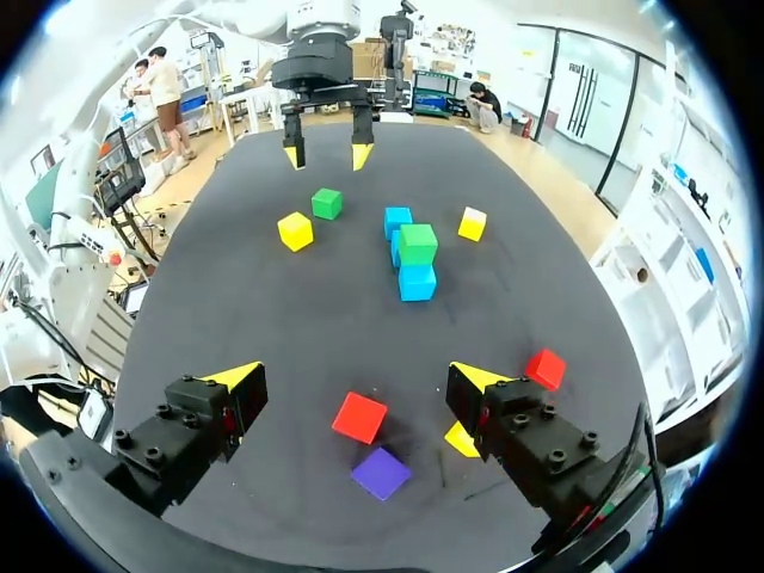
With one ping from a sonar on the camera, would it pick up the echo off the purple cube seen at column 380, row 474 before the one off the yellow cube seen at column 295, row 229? Yes
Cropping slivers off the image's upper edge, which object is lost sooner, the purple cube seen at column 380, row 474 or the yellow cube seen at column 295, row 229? The yellow cube
